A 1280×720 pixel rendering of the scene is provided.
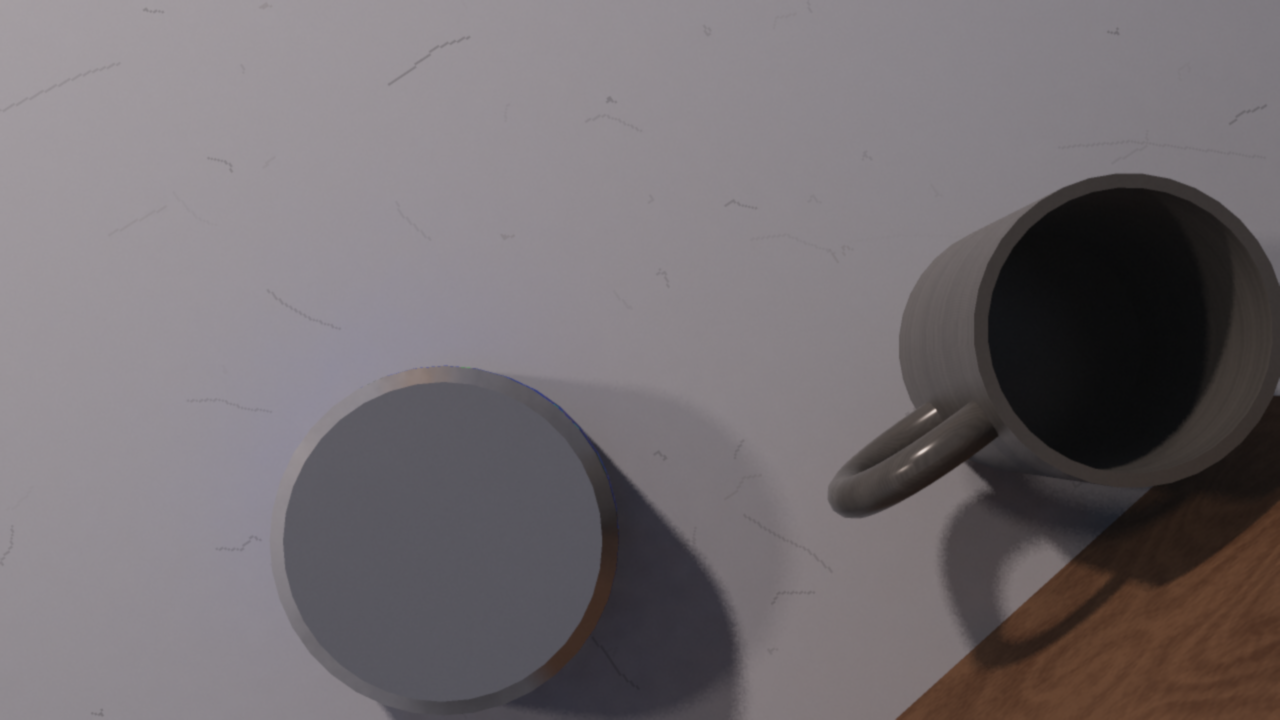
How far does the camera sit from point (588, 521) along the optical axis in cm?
40.7

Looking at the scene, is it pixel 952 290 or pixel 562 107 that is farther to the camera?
pixel 562 107

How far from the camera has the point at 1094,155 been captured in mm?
448

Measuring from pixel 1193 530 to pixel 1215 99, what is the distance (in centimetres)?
12.7

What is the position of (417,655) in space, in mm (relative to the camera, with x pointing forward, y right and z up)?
(406, -54, -71)

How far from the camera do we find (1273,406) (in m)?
0.42

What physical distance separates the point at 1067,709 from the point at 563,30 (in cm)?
21.6

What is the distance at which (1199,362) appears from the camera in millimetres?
396

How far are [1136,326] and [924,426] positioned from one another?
6.9cm

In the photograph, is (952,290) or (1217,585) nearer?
(1217,585)

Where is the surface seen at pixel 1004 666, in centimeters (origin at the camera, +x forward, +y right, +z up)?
(41.0, 8.9, -7.5)

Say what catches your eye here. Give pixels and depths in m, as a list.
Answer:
- mug [1081, 345]: 0.442 m

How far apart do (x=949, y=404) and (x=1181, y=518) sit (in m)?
0.06

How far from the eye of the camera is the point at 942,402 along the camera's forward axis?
40.4 cm

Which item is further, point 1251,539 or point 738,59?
point 738,59

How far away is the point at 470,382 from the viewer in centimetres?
40.9

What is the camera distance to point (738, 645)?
0.44 meters

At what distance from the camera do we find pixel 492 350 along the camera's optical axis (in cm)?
44.3
